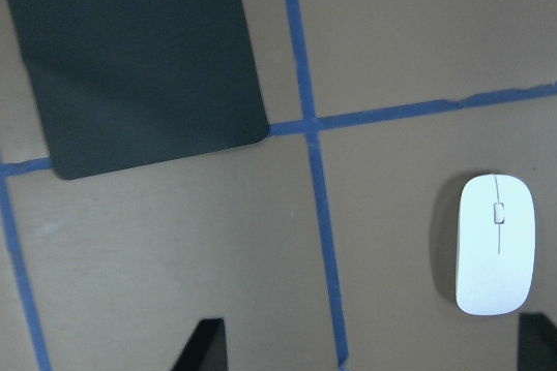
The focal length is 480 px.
The estimated width of the white mouse is 5.9 cm.
The depth of the white mouse is 35.7 cm.
The span of the white mouse along its longest direction is 11.0 cm.
